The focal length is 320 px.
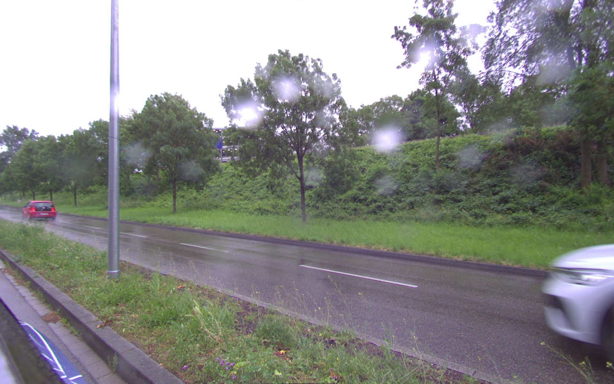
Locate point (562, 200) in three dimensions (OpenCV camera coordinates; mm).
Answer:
(11128, 413, 13635)

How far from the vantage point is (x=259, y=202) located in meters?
26.8

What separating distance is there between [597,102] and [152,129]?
2567 cm

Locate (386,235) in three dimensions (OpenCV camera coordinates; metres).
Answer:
(2.97, 1.51, 11.23)

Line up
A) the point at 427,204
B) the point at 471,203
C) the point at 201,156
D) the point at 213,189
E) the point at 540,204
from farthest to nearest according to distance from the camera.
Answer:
the point at 213,189 > the point at 201,156 > the point at 427,204 > the point at 471,203 > the point at 540,204

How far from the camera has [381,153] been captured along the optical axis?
26.5m

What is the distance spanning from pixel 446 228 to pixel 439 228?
42cm

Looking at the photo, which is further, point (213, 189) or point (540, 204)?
point (213, 189)

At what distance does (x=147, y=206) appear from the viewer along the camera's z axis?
35335 mm

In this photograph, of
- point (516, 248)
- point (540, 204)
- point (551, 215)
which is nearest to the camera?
point (516, 248)

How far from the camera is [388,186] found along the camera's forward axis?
2077 centimetres

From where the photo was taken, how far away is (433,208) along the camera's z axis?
16.8 meters

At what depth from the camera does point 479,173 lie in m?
18.8

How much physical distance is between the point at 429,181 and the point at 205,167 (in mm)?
16635

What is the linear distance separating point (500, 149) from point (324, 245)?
14582 millimetres

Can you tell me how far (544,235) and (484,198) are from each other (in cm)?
490

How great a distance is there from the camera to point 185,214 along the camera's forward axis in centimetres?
2446

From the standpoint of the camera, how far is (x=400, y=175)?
2154cm

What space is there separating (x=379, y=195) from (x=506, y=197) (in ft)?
23.5

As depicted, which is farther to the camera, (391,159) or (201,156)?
(201,156)

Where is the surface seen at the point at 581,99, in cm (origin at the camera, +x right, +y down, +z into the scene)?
(766, -245, 874)

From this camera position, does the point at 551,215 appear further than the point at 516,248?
Yes

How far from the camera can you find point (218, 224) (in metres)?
17.8
